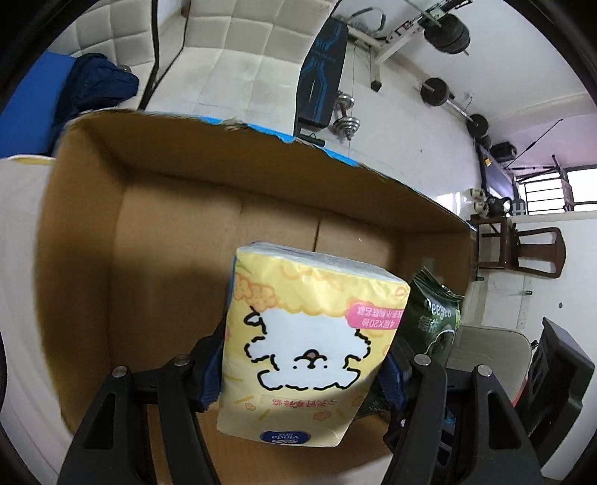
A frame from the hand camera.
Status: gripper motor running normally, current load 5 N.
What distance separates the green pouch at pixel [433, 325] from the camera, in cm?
About 12.7 cm.

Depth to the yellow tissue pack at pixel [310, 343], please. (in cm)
About 7.6 cm.

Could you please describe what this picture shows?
A black gripper holds a yellow pack with a white cartoon animal on it over an open cardboard box, with a green packet nearby and chairs and weights in the room behind.

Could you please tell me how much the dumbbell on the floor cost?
I'm sorry, but the photo doesn't show what it cost.

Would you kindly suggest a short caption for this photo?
Gripper holding a yellow pack over a cardboard box

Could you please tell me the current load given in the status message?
The current load is 5 N.

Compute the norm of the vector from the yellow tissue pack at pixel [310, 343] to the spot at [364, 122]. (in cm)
About 137.5 cm.

